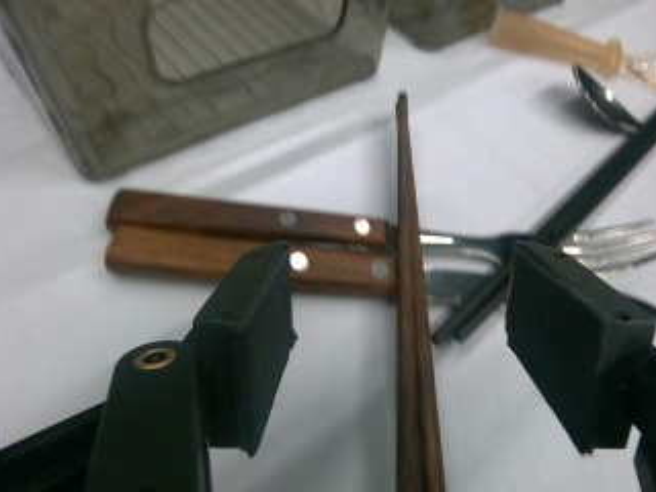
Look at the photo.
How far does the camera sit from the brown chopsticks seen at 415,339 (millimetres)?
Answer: Roughly 141 mm from the viewpoint.
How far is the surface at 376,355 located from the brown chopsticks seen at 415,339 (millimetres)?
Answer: I'd say 15 mm.
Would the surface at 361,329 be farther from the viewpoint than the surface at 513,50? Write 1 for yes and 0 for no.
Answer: 0
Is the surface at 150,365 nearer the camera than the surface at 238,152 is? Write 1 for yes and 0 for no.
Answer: 1
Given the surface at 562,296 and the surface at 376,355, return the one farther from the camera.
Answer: It would be the surface at 376,355.
